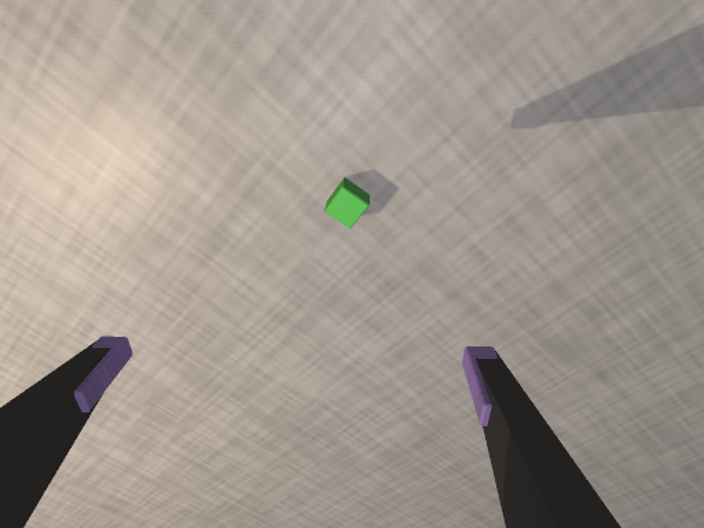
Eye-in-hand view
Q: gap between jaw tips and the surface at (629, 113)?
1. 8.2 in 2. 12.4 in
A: 1
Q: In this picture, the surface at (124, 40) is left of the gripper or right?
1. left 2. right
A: 1
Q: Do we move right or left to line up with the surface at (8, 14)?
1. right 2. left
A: 2
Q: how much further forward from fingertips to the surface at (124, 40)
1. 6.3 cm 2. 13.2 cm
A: 2
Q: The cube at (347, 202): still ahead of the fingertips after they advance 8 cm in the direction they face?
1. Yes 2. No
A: 1
